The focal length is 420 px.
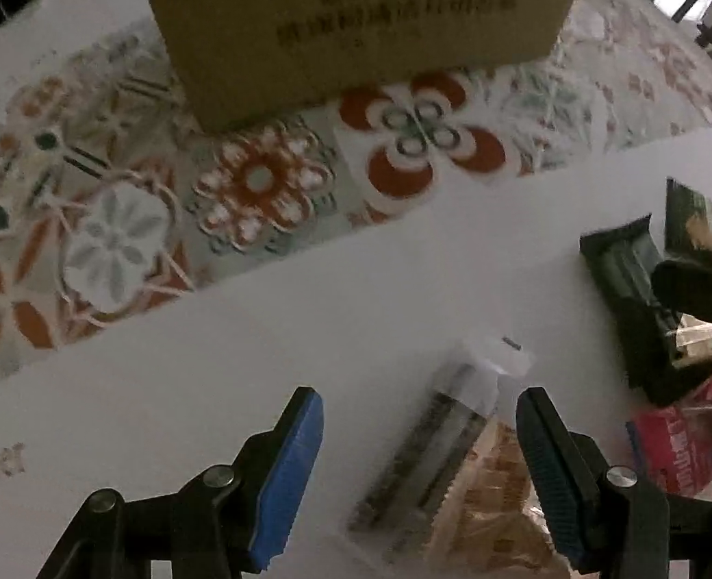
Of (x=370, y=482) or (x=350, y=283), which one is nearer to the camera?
(x=370, y=482)

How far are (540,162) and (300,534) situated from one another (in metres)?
0.217

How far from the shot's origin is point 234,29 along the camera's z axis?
6.31 inches

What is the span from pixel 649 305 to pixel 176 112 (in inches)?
11.31

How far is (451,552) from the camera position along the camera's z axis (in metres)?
0.124

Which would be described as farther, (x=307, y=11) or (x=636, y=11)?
(x=636, y=11)

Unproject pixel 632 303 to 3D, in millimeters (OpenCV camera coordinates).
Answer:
(124, 7, 160)

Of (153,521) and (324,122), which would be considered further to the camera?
(324,122)

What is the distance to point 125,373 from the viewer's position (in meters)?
0.178

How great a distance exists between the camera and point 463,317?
17.8cm

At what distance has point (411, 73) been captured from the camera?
8.81 inches

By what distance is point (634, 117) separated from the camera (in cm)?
21.9

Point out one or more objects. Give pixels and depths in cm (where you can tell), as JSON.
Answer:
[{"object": "clear-wrapped dark snack bar", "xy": [435, 458]}, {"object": "tan crinkly wafer packet", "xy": [511, 499], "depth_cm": 12.5}]

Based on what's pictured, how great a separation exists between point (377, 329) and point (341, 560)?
0.099 metres

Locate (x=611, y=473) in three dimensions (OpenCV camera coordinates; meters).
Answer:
(0.050, 0.038, 0.068)

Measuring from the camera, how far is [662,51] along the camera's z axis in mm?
250

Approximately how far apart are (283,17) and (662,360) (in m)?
0.233

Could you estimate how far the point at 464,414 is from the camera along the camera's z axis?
0.150 meters
